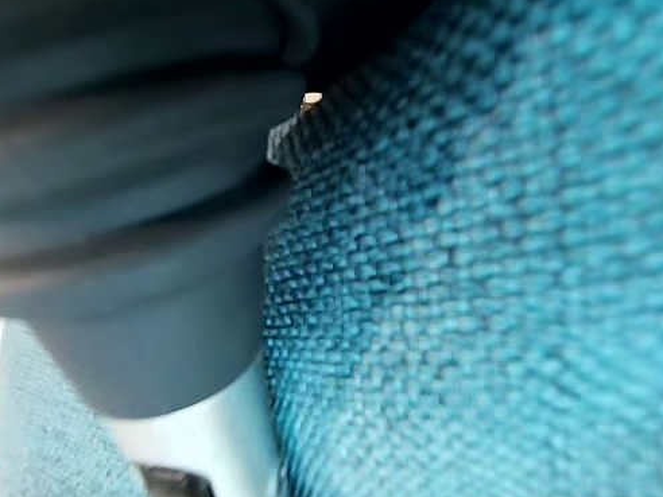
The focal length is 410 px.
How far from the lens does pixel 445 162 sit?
6.0 cm

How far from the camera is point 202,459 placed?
67mm

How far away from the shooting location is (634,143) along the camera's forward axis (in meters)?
0.05

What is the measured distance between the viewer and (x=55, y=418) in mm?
128

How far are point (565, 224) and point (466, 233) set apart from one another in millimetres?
14

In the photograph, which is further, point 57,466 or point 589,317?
point 57,466

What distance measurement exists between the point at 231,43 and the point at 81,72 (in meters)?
0.01

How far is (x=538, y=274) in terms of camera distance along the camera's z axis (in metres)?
0.07

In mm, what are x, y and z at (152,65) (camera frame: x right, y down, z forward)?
(-17, -17, 38)

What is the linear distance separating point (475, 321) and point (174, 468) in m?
0.06

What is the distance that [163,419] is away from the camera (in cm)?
6.3

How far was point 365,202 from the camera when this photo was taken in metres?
0.07

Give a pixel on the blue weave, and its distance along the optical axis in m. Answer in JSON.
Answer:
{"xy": [523, 286], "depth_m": 0.067}

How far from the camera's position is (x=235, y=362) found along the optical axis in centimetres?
6.3

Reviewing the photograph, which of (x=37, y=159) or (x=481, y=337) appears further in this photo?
(x=481, y=337)

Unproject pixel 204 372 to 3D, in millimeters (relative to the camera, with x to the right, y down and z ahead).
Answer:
(-19, 19, 60)

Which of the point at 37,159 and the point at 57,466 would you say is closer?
the point at 37,159
